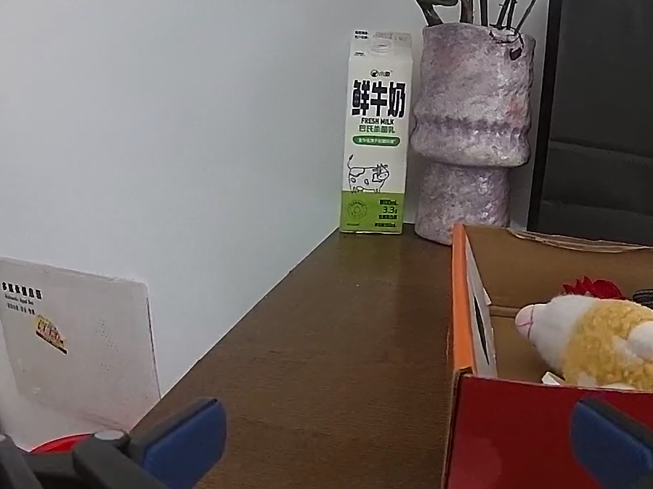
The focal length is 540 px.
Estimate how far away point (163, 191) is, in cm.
77.9
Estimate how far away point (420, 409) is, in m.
0.30
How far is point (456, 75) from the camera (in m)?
0.54
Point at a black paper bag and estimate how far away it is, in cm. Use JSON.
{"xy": [651, 138], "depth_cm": 53.5}
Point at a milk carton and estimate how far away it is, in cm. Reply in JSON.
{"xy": [377, 66], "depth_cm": 57.8}
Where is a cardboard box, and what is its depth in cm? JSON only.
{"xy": [506, 455], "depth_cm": 19.8}
